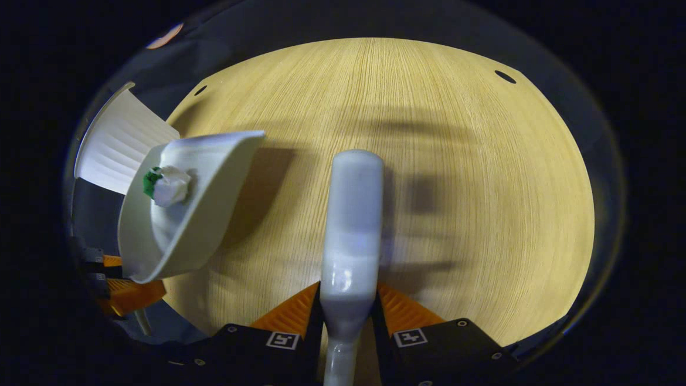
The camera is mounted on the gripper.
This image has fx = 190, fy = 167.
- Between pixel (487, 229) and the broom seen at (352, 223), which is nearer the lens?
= broom seen at (352, 223)
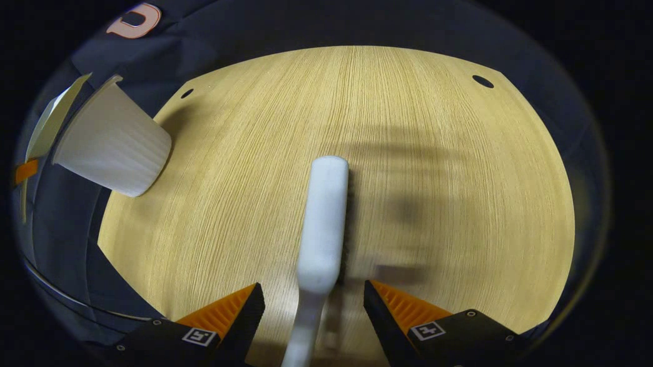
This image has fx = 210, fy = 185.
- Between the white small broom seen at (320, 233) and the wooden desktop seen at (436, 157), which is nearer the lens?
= white small broom
